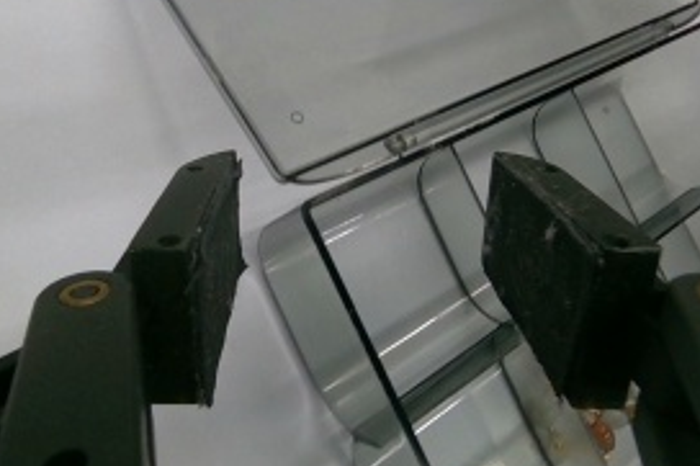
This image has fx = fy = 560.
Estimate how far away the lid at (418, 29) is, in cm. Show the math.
True size ≈ 16.0 cm
Opposite edges: (186, 29), (667, 29)
Apparent size = 667 − 186 = 481 px
Depth = focal length × true size ÷ apparent size = 560 × 16.0 ÷ 481 = 18.6 cm
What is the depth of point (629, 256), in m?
0.07
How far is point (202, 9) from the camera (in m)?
0.17
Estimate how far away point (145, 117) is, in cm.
15.9
